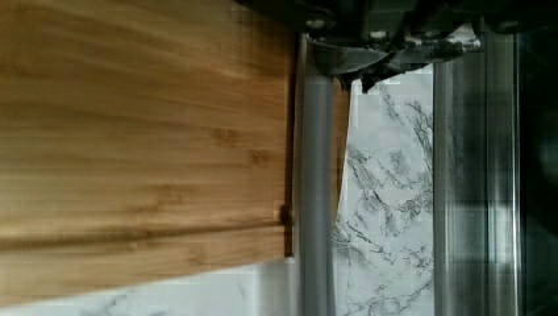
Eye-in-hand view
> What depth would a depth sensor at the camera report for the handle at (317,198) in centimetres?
18.3
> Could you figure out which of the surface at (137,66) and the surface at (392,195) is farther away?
surface at (392,195)
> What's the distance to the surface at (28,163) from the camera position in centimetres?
11.6
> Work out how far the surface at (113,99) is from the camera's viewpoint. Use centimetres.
13.3
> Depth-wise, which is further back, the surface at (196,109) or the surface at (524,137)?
surface at (524,137)
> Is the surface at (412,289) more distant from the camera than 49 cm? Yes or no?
no
